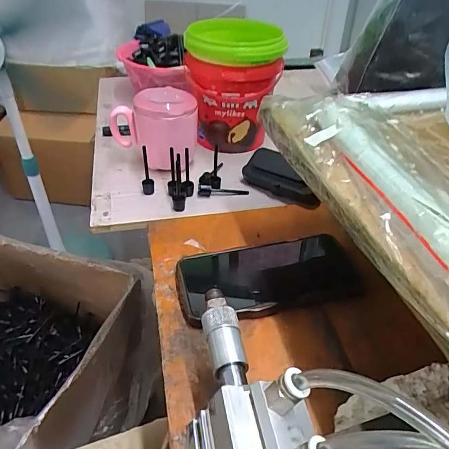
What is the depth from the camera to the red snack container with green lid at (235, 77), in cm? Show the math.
Opposite edges: (234, 17), (234, 153)
Physical size across the view ≈ 19.3 cm
Size in the image = 153 - 17 = 136 px
Focal length ≈ 390 px
Depth = focal length × physical size / size in the image = 390 × 19.3 / 136 = 55.3 cm
